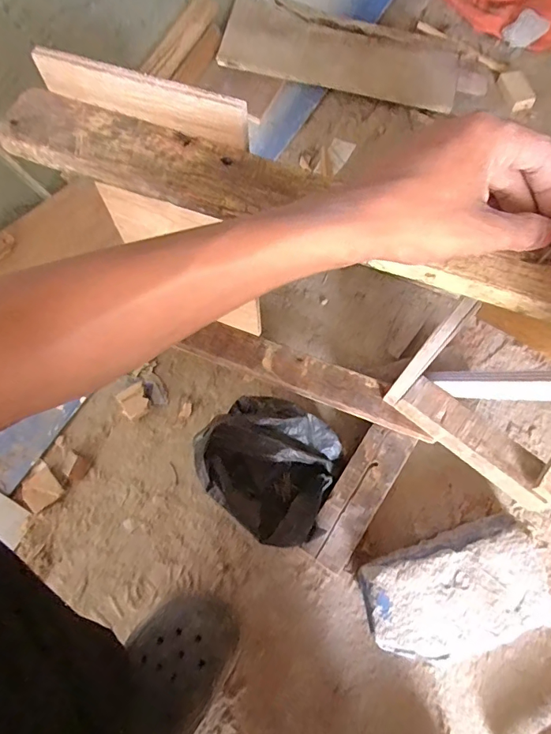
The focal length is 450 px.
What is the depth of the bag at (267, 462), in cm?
56.2
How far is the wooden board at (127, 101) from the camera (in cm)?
31.5
